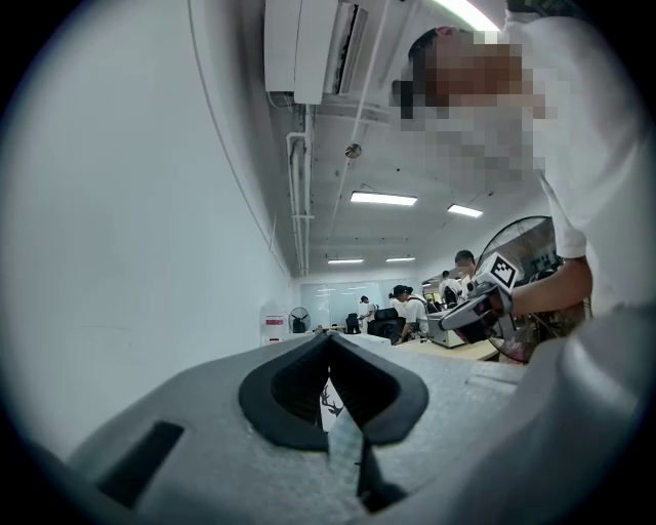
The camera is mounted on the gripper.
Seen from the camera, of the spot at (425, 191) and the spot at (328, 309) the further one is the spot at (328, 309).
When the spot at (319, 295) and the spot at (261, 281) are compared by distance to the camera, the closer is the spot at (261, 281).
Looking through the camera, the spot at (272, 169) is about 2.2 m away.
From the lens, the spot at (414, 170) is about 2.8 m away.
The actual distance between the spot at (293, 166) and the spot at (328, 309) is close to 4.6 m.
